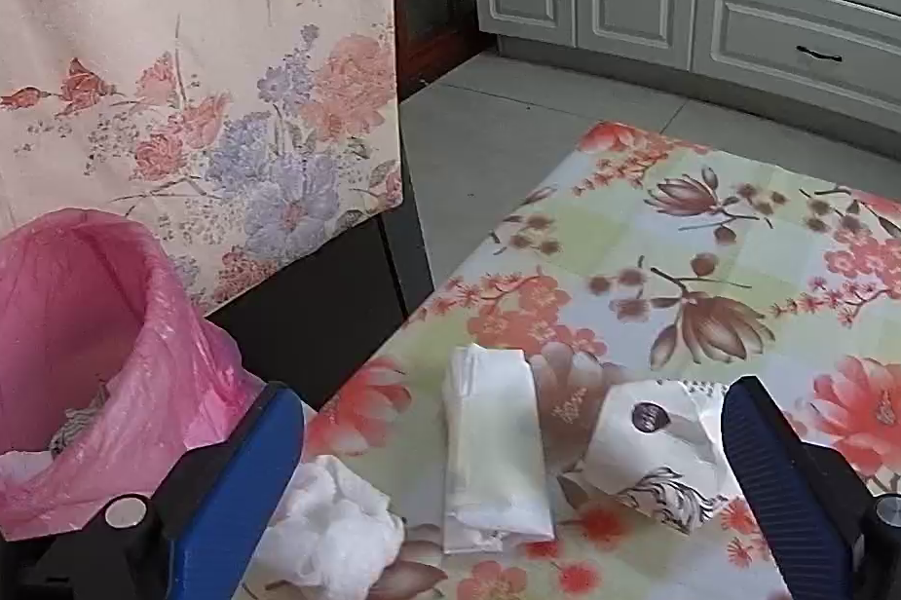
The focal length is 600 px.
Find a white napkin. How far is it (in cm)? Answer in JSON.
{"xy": [497, 489], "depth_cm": 23.0}
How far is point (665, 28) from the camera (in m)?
1.649
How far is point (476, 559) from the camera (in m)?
0.228
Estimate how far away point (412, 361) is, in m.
0.313
